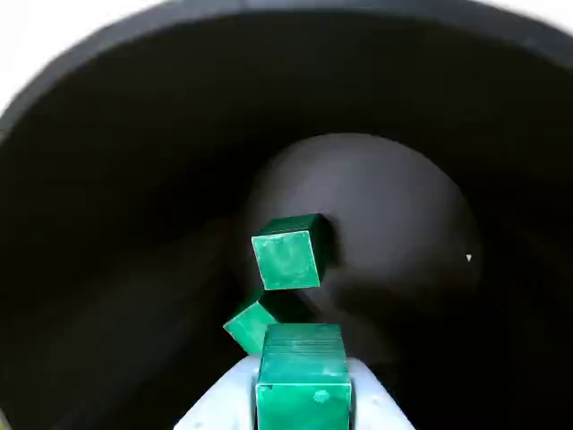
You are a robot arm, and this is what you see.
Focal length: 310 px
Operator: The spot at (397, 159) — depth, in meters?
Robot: 0.115 meters
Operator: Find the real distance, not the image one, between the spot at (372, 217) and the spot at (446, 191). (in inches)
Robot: 1.1 inches
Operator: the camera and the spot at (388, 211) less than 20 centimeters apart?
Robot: yes
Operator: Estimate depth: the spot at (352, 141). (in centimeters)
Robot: 11.6 centimeters
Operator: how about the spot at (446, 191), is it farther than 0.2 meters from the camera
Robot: no
